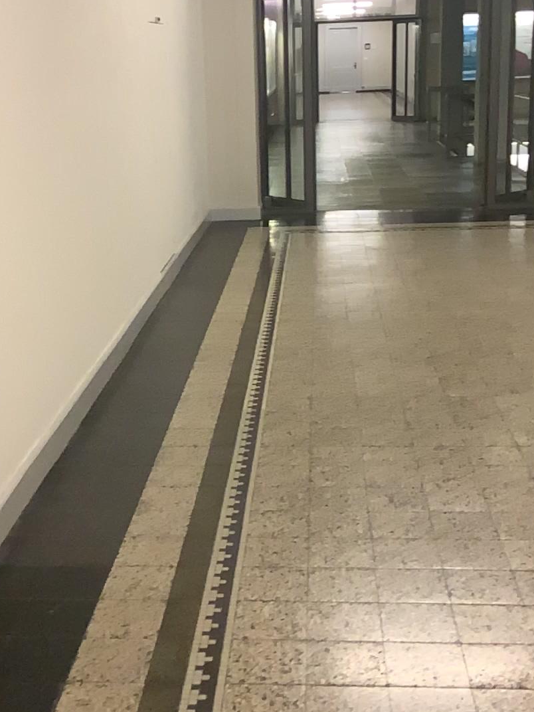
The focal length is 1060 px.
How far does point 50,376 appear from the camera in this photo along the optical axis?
4281 mm

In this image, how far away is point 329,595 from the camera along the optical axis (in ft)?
10.1

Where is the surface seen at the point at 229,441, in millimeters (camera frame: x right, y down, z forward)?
(-150, 340, 4258)

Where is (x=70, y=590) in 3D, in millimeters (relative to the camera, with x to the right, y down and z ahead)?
(-573, 682, 3112)

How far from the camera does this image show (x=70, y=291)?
4.57 meters

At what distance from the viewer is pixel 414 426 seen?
4.37 m

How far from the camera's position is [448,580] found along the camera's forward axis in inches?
124

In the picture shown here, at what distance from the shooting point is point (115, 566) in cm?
326

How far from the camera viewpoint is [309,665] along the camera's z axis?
8.97ft

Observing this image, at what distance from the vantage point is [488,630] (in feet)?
9.44

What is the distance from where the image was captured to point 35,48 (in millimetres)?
4025
